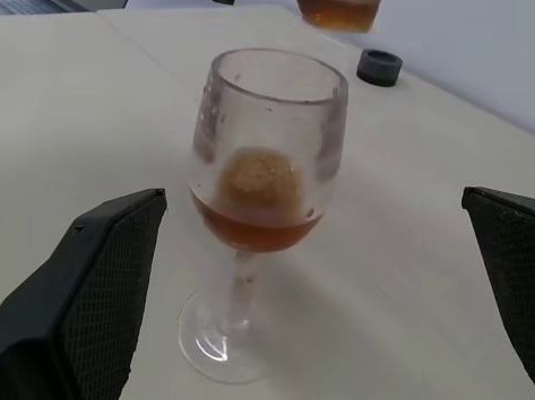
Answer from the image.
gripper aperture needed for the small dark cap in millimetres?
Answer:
Close to 61 mm.
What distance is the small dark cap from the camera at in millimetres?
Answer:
The depth is 647 mm.
